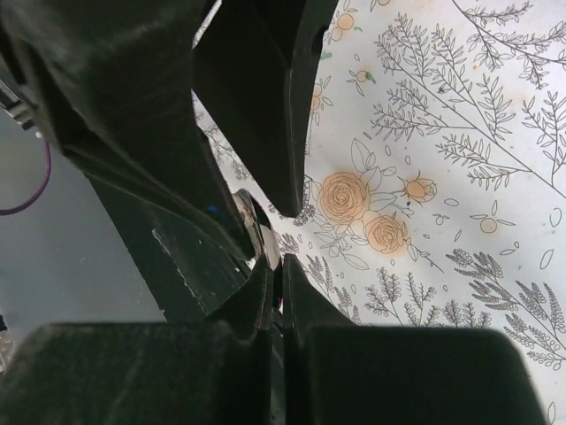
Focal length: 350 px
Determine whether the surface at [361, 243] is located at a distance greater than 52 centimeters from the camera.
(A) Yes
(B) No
B
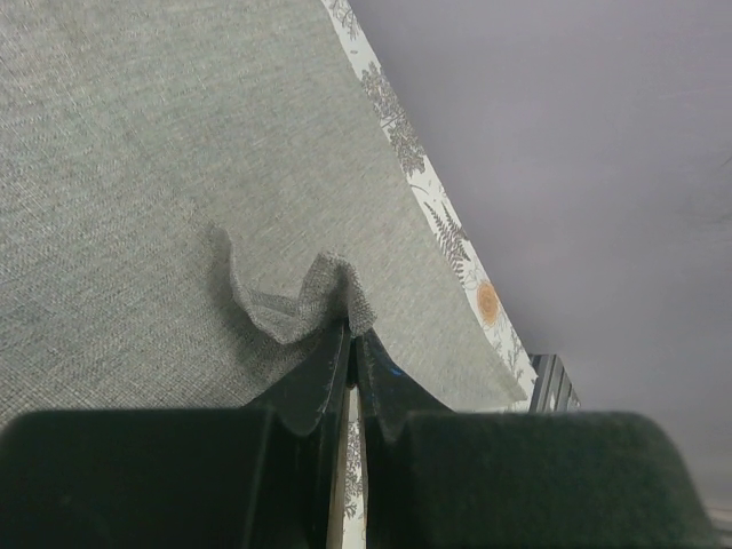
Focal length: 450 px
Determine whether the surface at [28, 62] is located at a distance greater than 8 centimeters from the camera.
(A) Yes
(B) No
A
